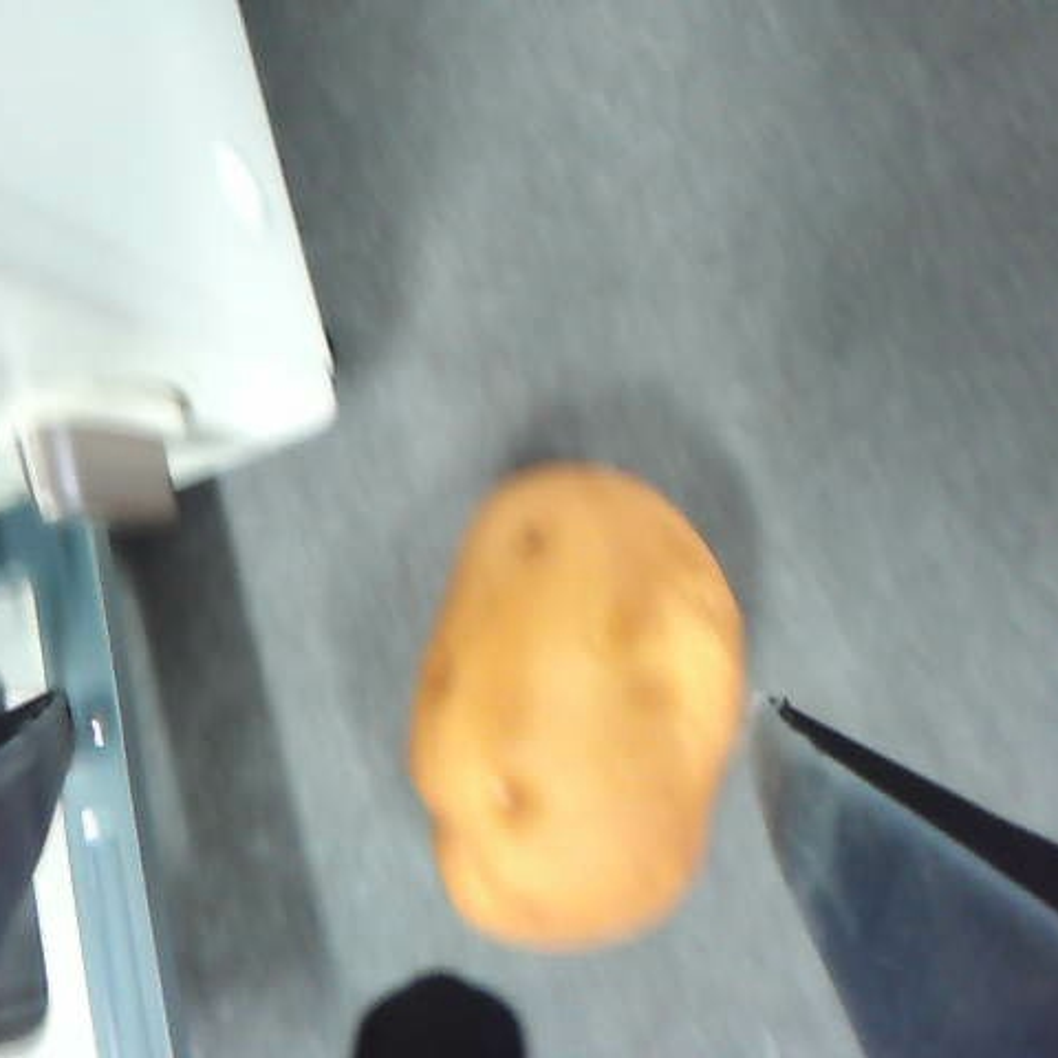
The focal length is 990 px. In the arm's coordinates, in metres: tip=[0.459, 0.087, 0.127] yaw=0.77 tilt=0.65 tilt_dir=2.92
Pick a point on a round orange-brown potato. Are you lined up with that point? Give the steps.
Round orange-brown potato: pixel (580, 695)
Spot straight below the gripper: (539, 712)
Offset right in the picture ≈ 0.007 m
Offset up in the picture ≈ 0.003 m
Picture right, in the arm's axes = (cos(yaw), sin(yaw)) = (cos(0.77), sin(0.77)) = (0.718, 0.696)
Picture up, in the arm's axes = (-sin(yaw), cos(yaw)) = (-0.696, 0.718)
Move = offset right · picture right + offset up · picture up = 0.007 · (0.718, 0.696) + 0.003 · (-0.696, 0.718) = (0.003, 0.007) m
Goal = tip + move = (0.459, 0.087) + (0.003, 0.007) = (0.462, 0.094) m
Length of the move = √(0.003² + 0.007²) = 0.008 m
Lined up (within 0.02 m)? 0.008 < 0.02, so yes
